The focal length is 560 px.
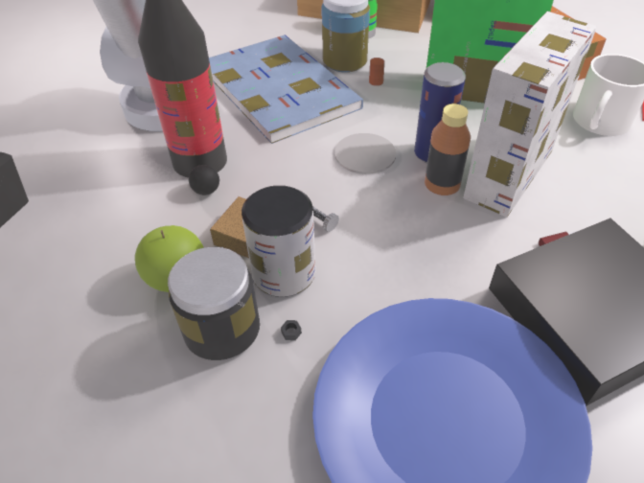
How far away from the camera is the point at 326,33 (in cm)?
92.1

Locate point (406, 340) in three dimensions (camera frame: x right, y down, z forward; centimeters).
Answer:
(9.0, 10.5, 59.0)

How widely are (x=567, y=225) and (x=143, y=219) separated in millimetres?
545

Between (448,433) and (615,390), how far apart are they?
7.23 inches

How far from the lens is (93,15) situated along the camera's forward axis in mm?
1103

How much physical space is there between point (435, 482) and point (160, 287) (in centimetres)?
34.3

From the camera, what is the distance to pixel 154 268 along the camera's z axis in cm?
60.5

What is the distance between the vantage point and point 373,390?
55.8 centimetres

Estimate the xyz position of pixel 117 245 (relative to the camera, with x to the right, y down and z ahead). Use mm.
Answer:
(-249, 5, 702)

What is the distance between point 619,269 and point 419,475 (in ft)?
1.04

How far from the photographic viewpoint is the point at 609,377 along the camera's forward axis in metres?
0.52

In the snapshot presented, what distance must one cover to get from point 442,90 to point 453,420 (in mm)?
400

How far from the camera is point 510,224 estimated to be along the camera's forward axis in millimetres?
713

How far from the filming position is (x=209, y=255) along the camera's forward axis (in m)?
0.56

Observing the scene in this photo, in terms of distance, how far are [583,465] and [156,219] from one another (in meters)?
0.55

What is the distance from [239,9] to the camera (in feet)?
3.67

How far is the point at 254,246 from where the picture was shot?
0.59 m

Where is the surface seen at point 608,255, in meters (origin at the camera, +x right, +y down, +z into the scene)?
(0.322, 0.016, 0.616)

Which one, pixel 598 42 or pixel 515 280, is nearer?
pixel 515 280
